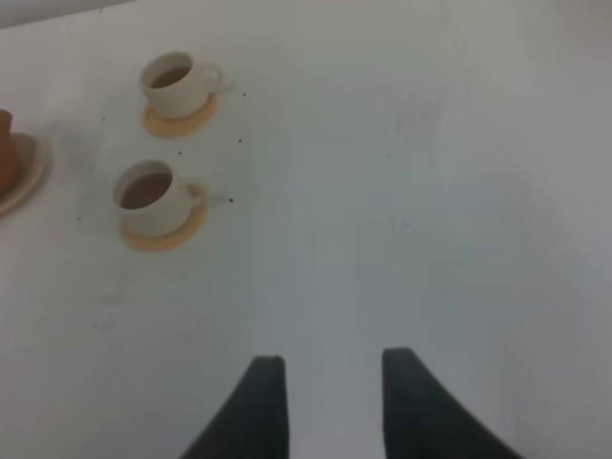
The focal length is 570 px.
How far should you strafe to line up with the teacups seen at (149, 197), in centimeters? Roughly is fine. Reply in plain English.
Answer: Just about 14 centimeters to the left.
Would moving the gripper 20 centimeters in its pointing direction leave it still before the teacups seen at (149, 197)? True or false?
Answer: True.
